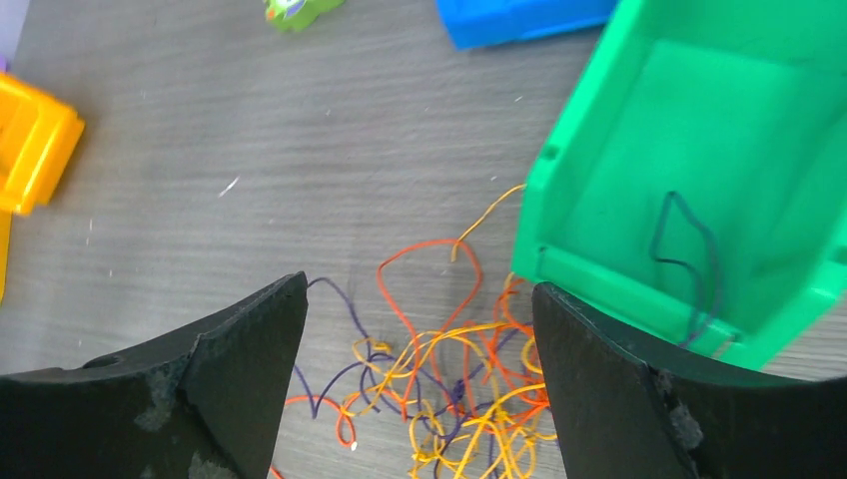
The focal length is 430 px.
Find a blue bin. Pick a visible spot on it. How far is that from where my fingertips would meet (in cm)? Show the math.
Where the fingertips would meet: pixel (416, 290), depth ≈ 14.9 cm
Blue bin: pixel (483, 22), depth ≈ 26.5 cm
Forward = object depth − fingertip depth = 26.5 − 14.9 = 11.6 cm
Right of the fingertips ≈ 3.9 cm
Down from the fingertips ≈ -15.2 cm
Distance = √(forward² + right² + down²) = √(11.6² + 3.9² + (-15.2)²) = 19.5 cm
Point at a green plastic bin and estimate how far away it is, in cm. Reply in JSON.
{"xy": [704, 117], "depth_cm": 24.8}
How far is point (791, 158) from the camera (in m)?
0.23
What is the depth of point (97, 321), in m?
0.41
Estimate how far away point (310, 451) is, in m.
0.30
